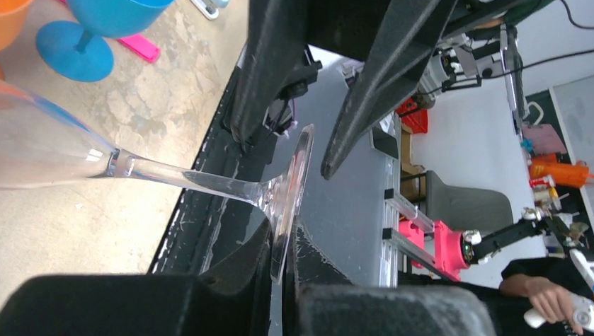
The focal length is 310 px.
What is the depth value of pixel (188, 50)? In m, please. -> approximately 0.479 m
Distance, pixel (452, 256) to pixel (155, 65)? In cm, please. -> approximately 92.1 cm
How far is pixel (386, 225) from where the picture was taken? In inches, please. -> approximately 30.9 in
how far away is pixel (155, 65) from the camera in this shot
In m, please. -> approximately 0.431 m
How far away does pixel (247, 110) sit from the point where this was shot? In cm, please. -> approximately 12.7 cm
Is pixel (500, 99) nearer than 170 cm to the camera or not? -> no
